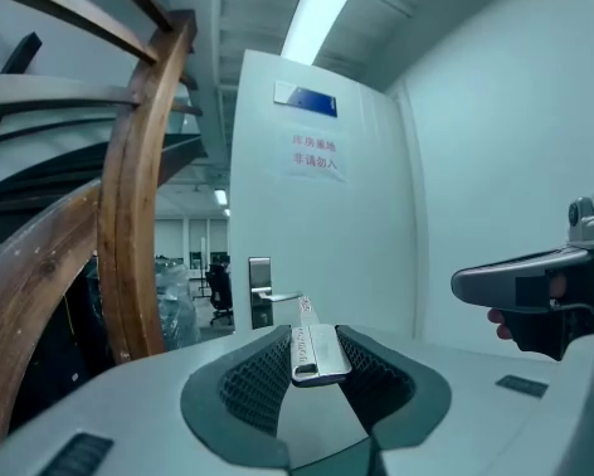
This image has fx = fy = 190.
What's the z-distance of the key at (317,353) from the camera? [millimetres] 81 mm
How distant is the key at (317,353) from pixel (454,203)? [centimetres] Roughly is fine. 92 cm
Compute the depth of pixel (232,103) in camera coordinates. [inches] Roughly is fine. 57 in
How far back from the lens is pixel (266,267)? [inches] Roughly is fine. 24 in
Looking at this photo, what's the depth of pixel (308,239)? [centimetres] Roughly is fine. 66 cm
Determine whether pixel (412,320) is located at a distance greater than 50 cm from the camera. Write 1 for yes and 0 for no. 1
